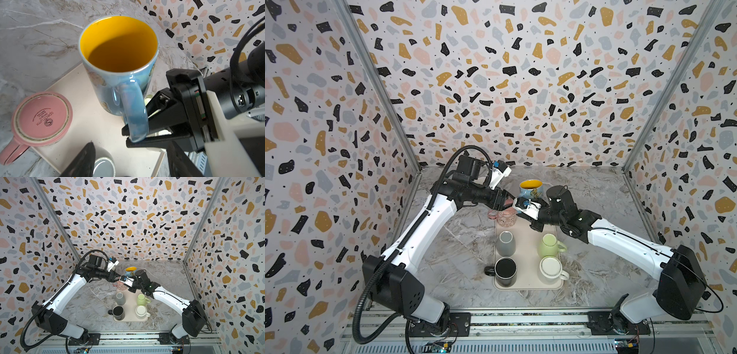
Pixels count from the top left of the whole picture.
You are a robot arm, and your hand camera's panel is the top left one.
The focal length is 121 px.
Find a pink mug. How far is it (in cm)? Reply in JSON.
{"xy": [43, 118], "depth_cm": 20.7}
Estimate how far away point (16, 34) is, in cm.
33.8
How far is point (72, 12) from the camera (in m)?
0.445
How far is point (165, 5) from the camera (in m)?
0.660
